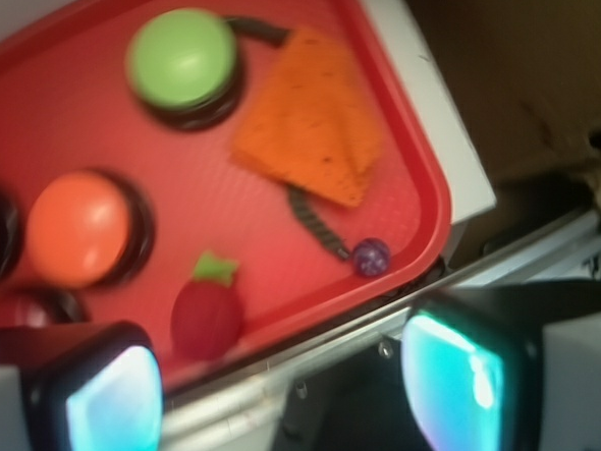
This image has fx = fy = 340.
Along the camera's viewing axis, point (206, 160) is 24.6 centimeters out.
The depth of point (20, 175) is 23.9 centimeters.
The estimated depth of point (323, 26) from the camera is 26.1 centimeters.
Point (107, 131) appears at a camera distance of 24.5 centimeters.
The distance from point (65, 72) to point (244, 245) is 20.2 centimeters.
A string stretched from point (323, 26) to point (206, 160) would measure 14.1 centimeters.
